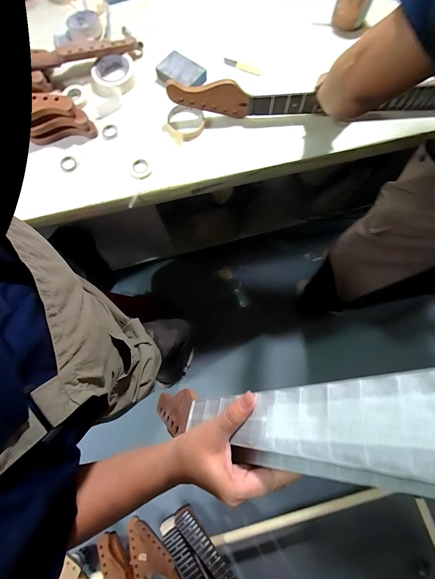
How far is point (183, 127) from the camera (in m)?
0.587
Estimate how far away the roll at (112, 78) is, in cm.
63.4
